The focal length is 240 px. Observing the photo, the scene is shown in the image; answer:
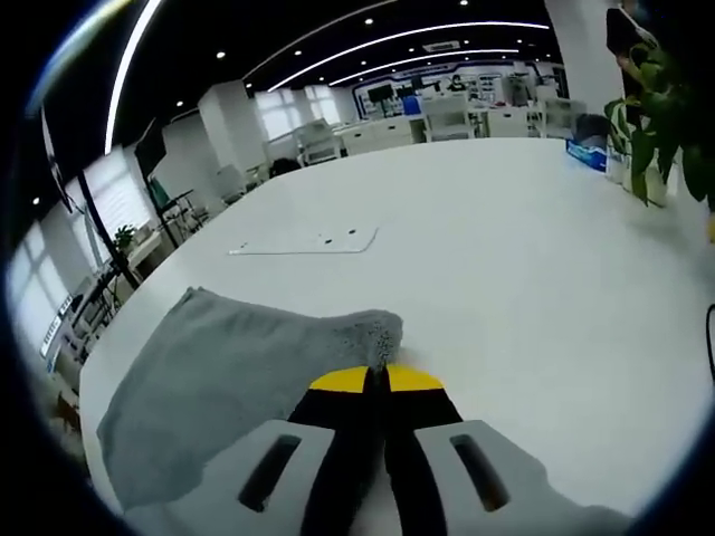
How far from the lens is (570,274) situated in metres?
0.152

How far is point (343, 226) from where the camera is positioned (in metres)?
0.335

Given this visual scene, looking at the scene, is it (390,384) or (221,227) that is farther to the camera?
(221,227)

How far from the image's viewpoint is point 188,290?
11.30 inches

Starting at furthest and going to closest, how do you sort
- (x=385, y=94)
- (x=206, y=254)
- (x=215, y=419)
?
(x=385, y=94), (x=206, y=254), (x=215, y=419)

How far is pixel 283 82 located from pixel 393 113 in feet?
9.287

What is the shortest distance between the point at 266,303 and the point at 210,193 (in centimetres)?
469.2

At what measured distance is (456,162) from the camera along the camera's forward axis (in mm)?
459

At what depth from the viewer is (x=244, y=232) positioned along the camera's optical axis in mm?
464

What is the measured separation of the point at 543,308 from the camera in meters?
0.140

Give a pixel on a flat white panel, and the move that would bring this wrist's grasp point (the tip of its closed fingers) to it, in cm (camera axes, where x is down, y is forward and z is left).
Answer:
(307, 239), offset (-8.6, 20.6, 10.3)

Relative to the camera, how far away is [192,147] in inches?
125.69

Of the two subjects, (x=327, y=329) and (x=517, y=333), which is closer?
(x=517, y=333)

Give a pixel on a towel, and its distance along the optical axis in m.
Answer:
[235, 380], 0.143 m

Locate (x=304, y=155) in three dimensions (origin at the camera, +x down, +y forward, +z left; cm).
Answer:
(-119.1, 241.8, 75.3)

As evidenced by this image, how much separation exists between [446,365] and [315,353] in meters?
0.088

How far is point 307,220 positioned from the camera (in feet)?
1.300

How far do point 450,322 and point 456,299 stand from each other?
22mm

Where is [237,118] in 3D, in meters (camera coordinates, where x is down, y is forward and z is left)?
(-2.548, 3.170, 2.395)
